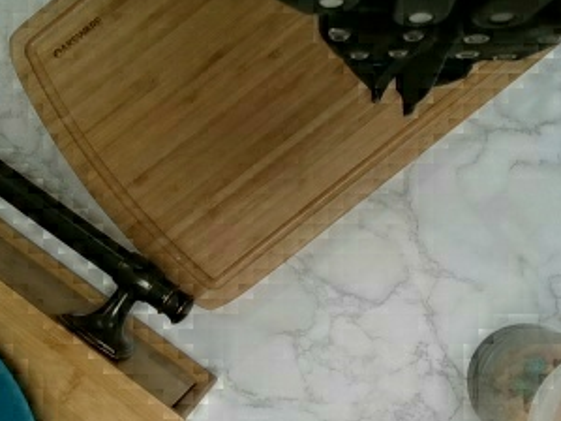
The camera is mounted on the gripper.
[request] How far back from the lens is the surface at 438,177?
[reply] Around 0.486 meters.
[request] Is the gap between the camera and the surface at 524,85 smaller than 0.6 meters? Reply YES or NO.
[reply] YES
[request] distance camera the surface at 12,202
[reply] That's 0.421 meters.
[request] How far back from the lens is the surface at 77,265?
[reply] Estimated at 0.495 meters.
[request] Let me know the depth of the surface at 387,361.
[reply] Depth: 0.481 meters.
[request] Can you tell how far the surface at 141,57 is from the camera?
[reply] The depth is 0.489 meters.
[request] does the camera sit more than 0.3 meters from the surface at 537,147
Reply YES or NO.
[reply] YES
